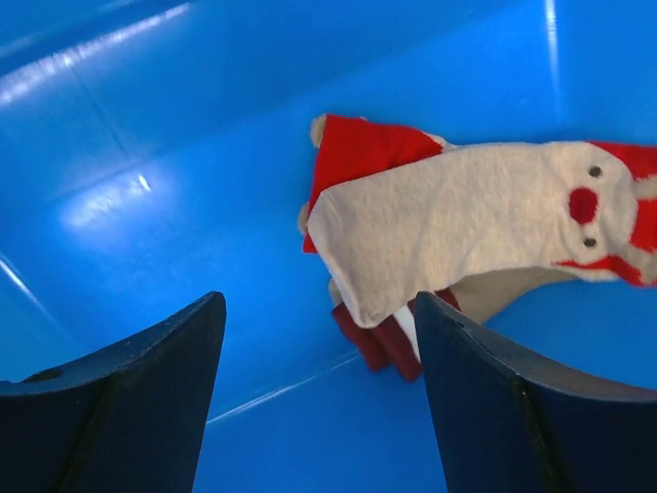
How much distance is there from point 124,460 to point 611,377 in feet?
0.81

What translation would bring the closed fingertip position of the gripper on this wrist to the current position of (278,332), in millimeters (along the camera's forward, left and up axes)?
(116, 29, -34)

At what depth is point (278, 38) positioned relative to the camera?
19.5 cm

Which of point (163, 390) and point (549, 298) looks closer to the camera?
point (163, 390)

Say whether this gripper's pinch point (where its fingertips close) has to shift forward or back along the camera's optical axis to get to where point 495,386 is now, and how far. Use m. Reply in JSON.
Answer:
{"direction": "back", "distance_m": 0.067}

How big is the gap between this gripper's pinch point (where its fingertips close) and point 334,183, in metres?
0.09

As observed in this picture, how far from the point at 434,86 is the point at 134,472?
219mm

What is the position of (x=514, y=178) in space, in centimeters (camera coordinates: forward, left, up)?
(23.8, -11.1, 4.3)

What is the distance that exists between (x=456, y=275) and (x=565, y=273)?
0.286 feet

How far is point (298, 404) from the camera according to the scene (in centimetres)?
27.8

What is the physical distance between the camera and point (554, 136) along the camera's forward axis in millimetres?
249

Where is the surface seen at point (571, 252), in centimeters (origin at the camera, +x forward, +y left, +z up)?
(25.4, -15.5, -0.1)

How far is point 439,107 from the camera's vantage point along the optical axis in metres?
0.23

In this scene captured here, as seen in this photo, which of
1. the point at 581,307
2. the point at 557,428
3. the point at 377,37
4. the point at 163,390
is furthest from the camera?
the point at 581,307

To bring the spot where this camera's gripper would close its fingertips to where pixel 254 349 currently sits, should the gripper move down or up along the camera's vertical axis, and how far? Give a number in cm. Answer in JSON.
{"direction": "down", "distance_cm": 4.6}

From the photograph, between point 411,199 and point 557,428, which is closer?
point 557,428

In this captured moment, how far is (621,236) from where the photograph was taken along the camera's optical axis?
0.758 feet

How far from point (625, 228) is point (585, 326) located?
6.5cm

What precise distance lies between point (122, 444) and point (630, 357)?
0.26 m

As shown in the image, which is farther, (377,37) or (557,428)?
(377,37)

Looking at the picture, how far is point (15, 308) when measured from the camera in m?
0.21

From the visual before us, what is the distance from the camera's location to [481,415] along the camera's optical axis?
0.09 m

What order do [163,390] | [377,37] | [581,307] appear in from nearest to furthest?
[163,390], [377,37], [581,307]

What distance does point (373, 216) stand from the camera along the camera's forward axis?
22.1 cm

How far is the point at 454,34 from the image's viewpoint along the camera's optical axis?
21.3cm

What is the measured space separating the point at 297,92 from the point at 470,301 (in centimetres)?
17.1

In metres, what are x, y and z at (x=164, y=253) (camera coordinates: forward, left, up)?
(0.225, 0.092, -0.002)
